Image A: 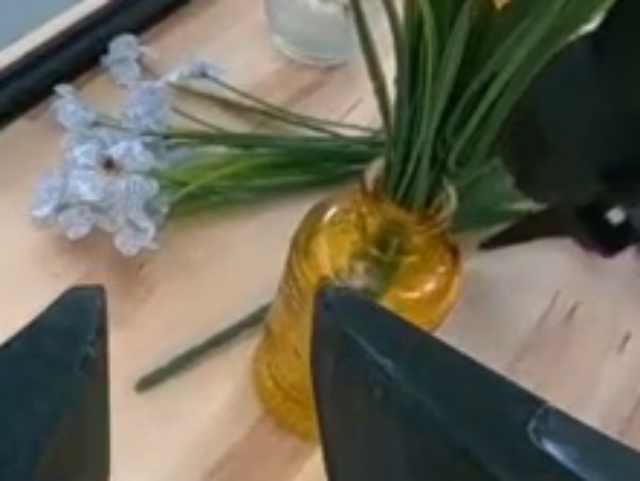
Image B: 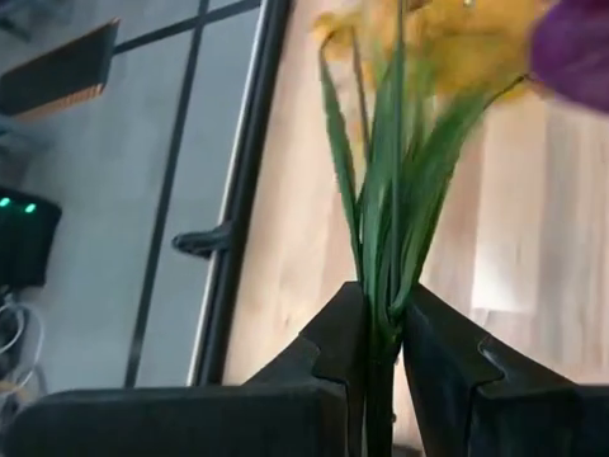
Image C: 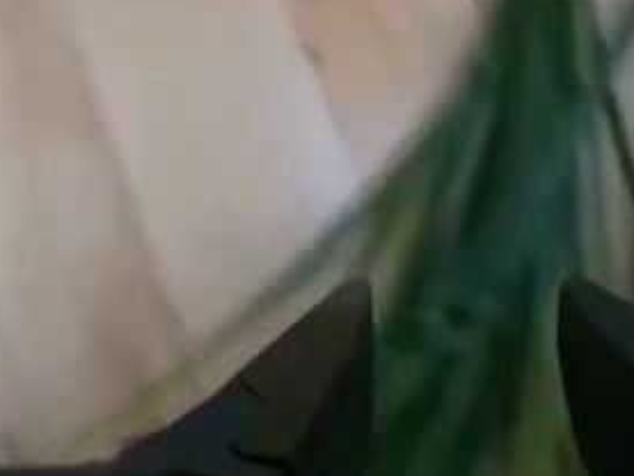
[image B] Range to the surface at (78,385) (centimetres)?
about 194.3 centimeters
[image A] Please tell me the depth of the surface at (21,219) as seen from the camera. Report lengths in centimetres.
about 42.9 centimeters
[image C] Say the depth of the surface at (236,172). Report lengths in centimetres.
about 16.2 centimeters
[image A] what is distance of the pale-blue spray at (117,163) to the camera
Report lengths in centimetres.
about 39.7 centimeters
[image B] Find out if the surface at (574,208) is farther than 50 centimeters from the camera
no
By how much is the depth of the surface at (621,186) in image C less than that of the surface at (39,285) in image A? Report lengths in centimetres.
25.4 centimeters
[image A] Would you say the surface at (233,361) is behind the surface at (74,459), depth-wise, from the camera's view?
yes
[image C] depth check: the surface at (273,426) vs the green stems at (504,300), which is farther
the green stems at (504,300)
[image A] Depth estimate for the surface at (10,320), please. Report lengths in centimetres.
about 39.4 centimeters
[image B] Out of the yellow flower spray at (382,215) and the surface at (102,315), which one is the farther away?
the surface at (102,315)
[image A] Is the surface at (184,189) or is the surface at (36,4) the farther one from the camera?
the surface at (36,4)
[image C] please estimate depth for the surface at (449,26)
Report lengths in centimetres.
about 16.1 centimeters
